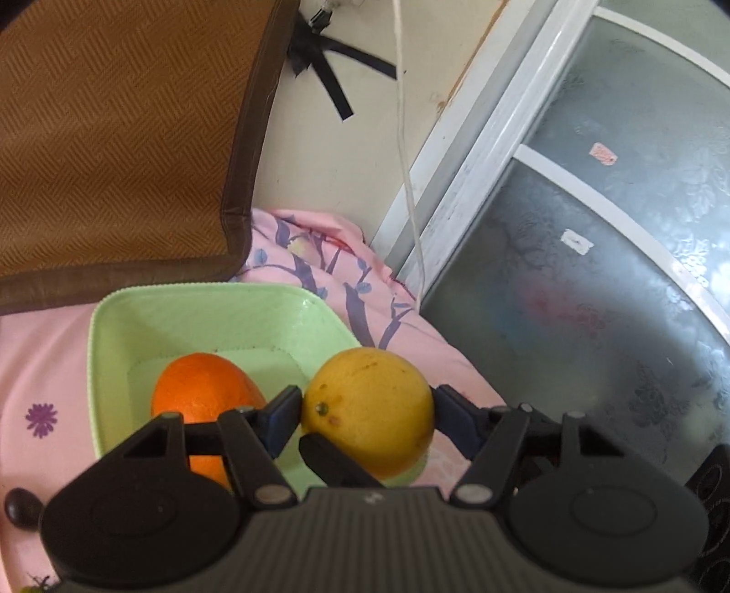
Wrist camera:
> From this vantage point, how far off is pixel (470, 380)? A rough figure will do.
355 millimeters from the camera.
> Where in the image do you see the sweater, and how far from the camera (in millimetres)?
I can't find the sweater in this picture.
> Where in the image can you see a light green bowl?
(110, 329)
> Locate an orange with one point.
(205, 392)
